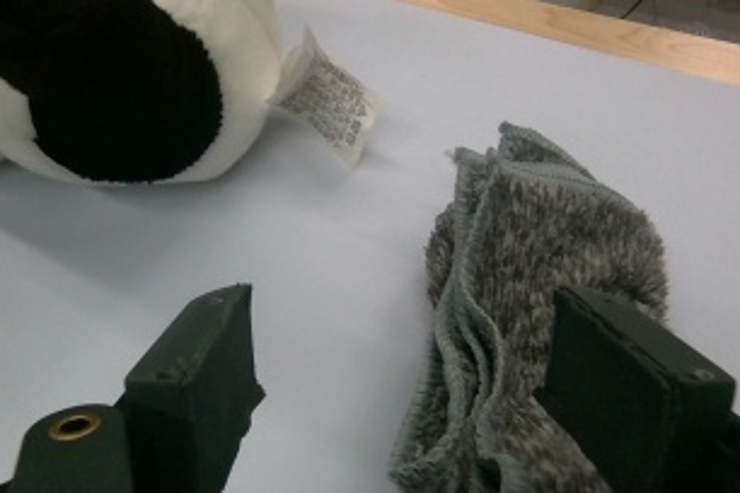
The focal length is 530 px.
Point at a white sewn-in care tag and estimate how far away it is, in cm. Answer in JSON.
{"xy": [330, 102], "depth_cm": 25.3}
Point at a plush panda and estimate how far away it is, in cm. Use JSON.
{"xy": [66, 83], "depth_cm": 16.6}
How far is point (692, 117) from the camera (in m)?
0.25
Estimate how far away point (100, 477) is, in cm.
5.7
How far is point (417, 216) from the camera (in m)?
0.23
